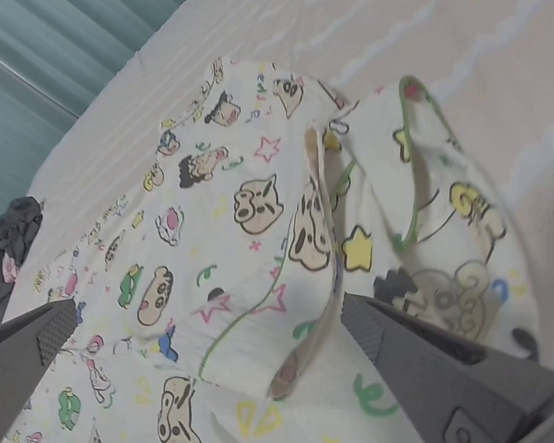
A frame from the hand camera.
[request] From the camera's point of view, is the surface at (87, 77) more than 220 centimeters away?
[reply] no
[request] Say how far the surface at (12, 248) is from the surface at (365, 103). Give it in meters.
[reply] 0.937 meters
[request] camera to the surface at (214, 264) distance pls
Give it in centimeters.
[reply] 21.4 centimeters
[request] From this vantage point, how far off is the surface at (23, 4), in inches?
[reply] 30.5 inches
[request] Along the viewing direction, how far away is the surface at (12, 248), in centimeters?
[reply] 59.9 centimeters
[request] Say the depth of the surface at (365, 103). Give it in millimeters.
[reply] 159 millimeters
